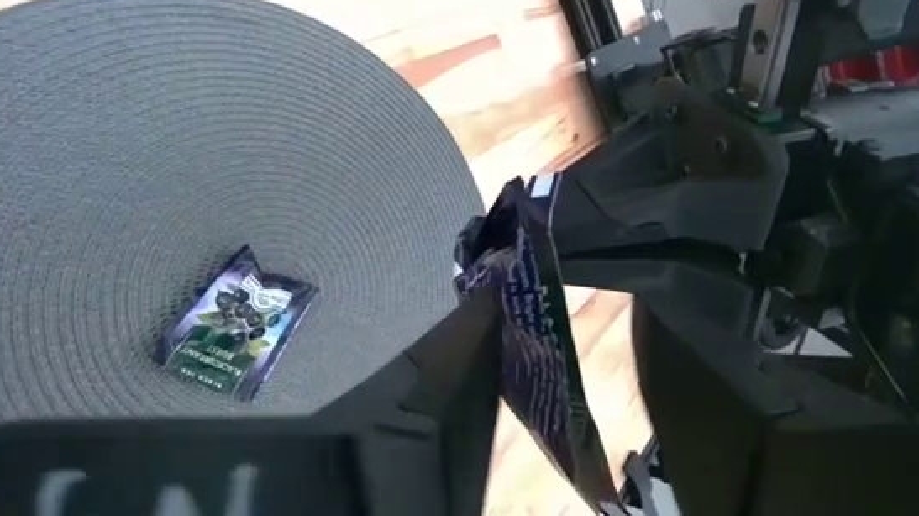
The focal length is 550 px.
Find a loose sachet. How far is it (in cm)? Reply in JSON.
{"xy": [232, 325], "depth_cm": 30.3}
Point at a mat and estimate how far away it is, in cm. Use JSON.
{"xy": [163, 130], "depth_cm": 30.0}
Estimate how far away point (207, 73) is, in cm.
32.0
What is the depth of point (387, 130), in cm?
40.9
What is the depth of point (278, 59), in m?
0.352
